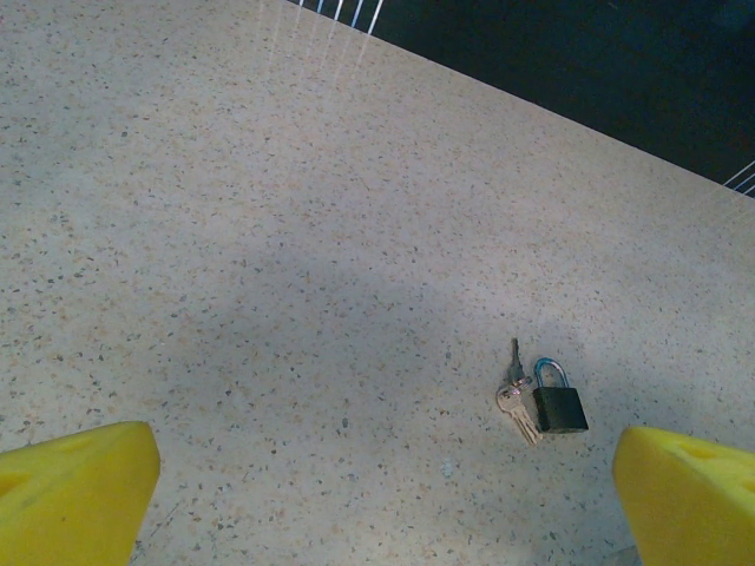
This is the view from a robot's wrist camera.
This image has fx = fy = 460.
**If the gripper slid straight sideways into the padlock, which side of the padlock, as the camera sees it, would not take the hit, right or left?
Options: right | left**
right

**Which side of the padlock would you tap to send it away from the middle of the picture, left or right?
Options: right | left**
left

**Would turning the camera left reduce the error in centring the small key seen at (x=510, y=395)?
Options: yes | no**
no

